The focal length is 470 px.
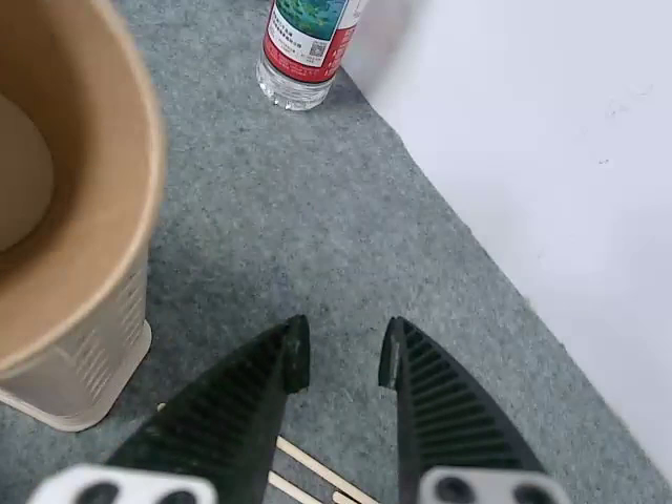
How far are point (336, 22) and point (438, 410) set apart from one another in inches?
11.32

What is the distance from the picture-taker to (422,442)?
0.299 ft

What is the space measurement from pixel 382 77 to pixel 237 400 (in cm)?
36.3

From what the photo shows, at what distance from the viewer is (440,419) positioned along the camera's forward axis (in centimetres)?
9.6

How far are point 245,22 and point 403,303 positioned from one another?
0.288m

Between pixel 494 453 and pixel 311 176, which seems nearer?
pixel 494 453

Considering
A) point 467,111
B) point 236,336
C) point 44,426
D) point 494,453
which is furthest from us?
point 467,111

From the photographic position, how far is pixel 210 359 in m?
0.295

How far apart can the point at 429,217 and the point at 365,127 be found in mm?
100

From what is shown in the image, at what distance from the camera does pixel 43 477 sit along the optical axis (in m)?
0.243

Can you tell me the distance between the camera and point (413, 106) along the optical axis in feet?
1.299

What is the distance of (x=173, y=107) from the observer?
364 mm

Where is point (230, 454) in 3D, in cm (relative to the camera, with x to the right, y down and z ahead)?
(-2.0, 3.6, 8.4)

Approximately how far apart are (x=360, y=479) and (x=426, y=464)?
23.2 centimetres

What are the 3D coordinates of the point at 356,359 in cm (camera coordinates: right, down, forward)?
(0.7, 7.4, 32.6)

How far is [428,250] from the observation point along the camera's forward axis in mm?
387

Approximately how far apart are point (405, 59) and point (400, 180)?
0.316 feet

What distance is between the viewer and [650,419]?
370 millimetres

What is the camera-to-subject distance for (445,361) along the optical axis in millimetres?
113

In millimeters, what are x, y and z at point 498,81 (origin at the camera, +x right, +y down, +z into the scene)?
(107, -120, 333)

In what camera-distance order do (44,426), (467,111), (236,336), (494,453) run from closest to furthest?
(494,453), (44,426), (236,336), (467,111)

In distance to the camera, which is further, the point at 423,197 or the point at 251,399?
the point at 423,197
